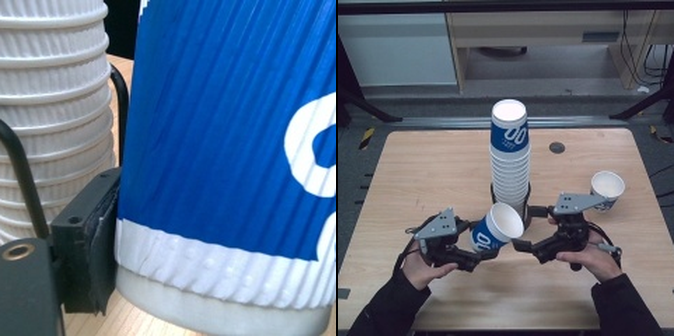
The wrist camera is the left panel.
1. How far is the cup at column 241, row 140 from me, looking through this camera, in cm? A rough figure will do. Just the number.
5
2. Kindly provide the distance between the cup at column 241, row 140 and point column 97, row 269. (Unit: cm) A rough figure will do. Just the number.
5
3. how far away is point column 44, row 279 from the camera in this shot
(Unit: cm) A rough figure will do. Just the number.
6
4. I need the actual distance from point column 251, row 112 to point column 44, row 279, not the on-screen one. (Unit: cm) A rough figure will do. Just the number.
5
5. how far between point column 109, row 321 and point column 280, row 98
(Unit: cm) A rough figure will do. Just the number.
18
6. Point column 9, row 143 is how far from point column 90, row 255, in cm? A rough figure will do. Just the number.
9
